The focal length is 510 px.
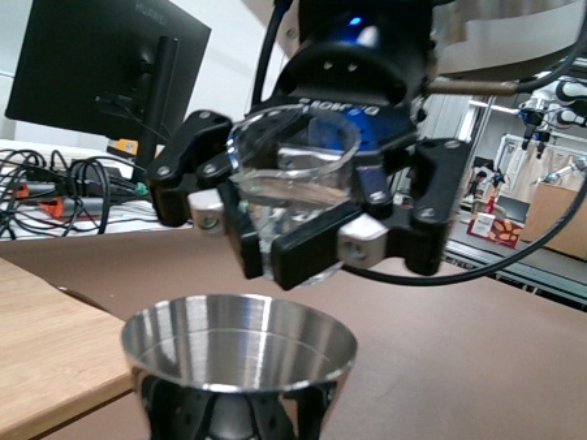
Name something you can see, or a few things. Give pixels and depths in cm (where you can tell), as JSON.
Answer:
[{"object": "beaker", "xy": [294, 178]}, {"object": "small steel cup", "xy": [238, 348], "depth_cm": 12.9}]

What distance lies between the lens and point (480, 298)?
3.322 ft

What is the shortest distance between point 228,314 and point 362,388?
362 millimetres

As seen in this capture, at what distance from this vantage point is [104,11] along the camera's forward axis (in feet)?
3.06

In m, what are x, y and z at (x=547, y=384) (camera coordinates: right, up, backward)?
(0.309, -0.201, -0.620)

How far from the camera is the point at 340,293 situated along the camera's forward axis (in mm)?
752

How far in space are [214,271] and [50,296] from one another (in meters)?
0.27

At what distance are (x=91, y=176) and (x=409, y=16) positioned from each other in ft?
2.30

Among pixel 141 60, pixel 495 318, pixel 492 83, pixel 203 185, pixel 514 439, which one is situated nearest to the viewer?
pixel 203 185

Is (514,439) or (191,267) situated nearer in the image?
(514,439)

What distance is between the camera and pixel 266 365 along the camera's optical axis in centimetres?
12.4

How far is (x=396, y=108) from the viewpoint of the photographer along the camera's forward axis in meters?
0.24

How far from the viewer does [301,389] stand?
0.297 ft

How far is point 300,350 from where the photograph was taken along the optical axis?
4.88 inches

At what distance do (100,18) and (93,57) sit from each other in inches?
2.86

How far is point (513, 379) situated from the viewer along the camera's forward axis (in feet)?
1.99

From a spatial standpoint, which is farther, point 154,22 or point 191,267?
point 154,22

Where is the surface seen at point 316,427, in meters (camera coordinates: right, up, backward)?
(0.004, -0.040, -0.096)
